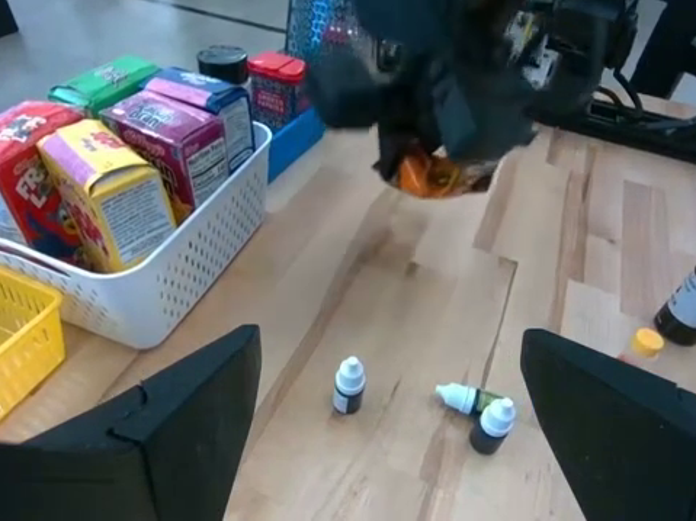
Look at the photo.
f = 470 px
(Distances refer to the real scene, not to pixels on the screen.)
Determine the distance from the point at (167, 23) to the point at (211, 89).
approximately 126.7 in
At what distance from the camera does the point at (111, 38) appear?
approximately 111.0 in
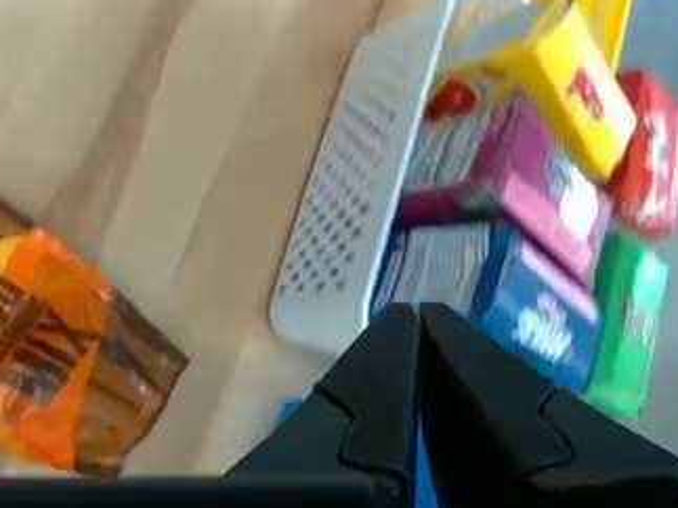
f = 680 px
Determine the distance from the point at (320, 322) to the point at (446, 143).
approximately 3.4 in
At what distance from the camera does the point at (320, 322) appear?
approximately 11.0 in
